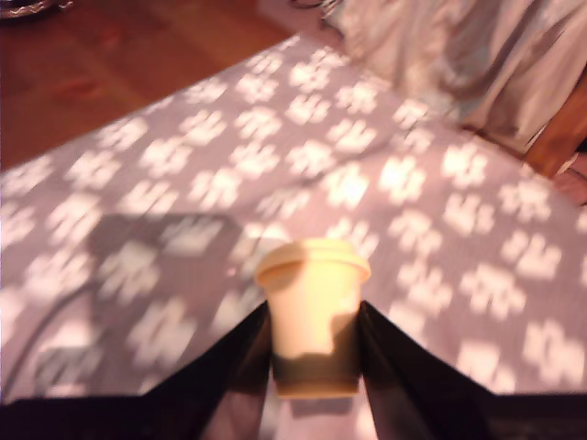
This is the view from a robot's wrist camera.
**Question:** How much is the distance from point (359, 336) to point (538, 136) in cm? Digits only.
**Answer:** 39.4

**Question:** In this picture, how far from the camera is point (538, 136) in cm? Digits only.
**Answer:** 41.5

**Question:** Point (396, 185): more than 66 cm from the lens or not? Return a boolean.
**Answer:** false

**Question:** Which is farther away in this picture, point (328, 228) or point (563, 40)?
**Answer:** point (563, 40)

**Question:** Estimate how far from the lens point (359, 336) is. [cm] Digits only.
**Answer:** 11.5

